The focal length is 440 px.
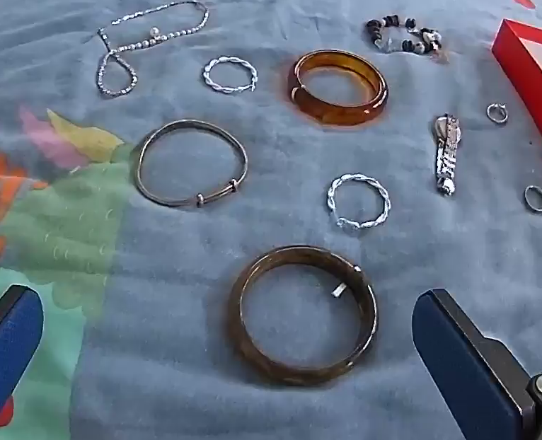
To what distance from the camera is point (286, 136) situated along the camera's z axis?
0.28 metres

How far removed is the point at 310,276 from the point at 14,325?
0.531 feet

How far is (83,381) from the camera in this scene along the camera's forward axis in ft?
0.59

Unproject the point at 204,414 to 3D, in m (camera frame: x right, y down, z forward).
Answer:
(-0.028, 0.087, 0.180)

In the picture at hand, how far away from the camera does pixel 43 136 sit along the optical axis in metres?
0.26

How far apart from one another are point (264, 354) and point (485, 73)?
12.32 inches

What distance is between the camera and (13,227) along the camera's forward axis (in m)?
0.22

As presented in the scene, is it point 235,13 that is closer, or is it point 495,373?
point 495,373

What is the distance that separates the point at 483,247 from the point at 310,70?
0.612 feet

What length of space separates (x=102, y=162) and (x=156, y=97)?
68 mm

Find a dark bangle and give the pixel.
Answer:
[303, 315]

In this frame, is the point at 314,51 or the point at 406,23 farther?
the point at 406,23

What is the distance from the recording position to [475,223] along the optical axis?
0.26m

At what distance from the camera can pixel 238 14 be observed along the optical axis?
0.36 m

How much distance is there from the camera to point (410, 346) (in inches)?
8.27

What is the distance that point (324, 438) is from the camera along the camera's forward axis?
0.18 metres

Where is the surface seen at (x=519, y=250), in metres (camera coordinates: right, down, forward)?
(0.158, 0.024, 0.246)

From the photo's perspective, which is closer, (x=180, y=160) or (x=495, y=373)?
(x=495, y=373)
